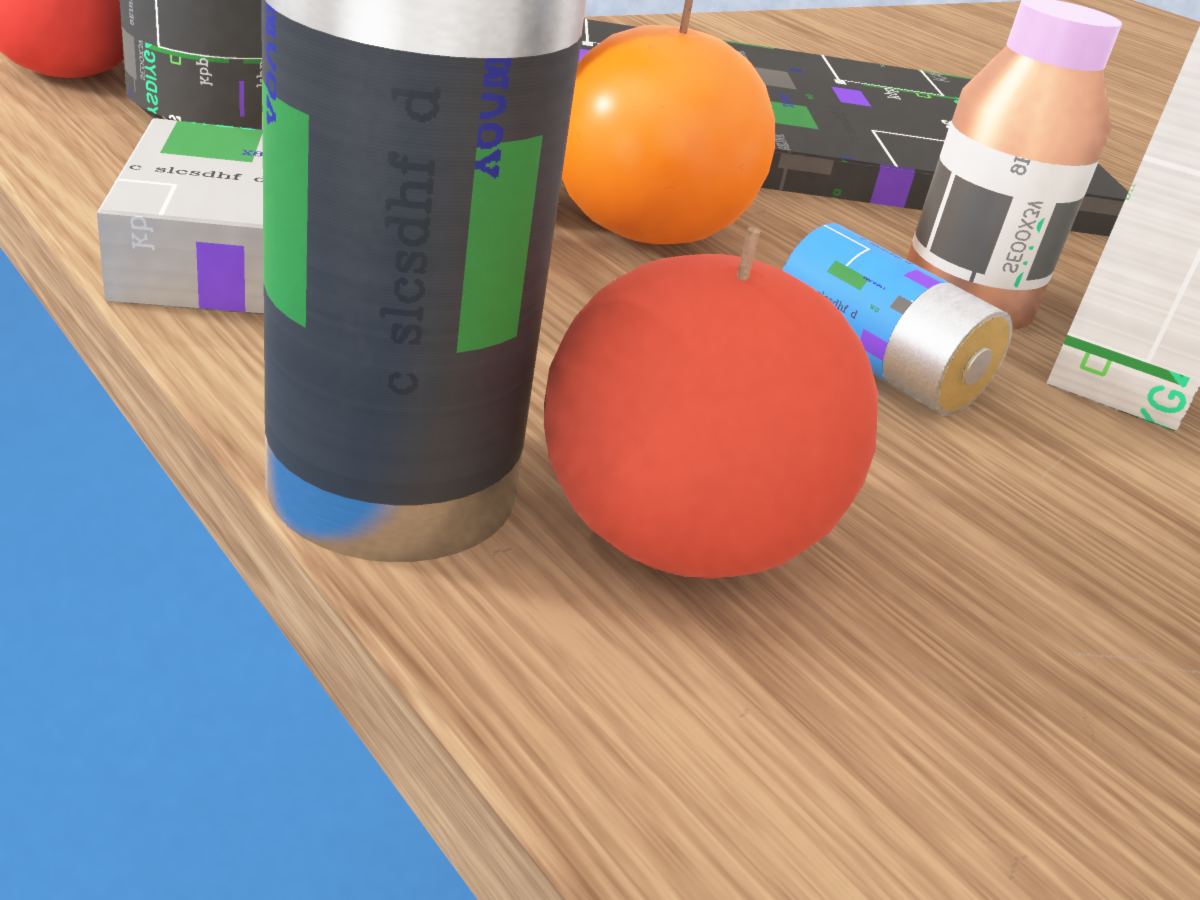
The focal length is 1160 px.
<question>please estimate depth for the battery near (906, 318)
No need to be exact.</question>
<answer>Looks like 13 inches.</answer>
<question>Estimate the distance from the camera to the bottle near (1019, 159). No need to be exact.</question>
<answer>Estimated at 14 inches.</answer>
<question>dist the battery near (906, 318) to the bottle near (1019, 159)? No need to be exact.</question>
<answer>Somewhere around 3 inches.</answer>
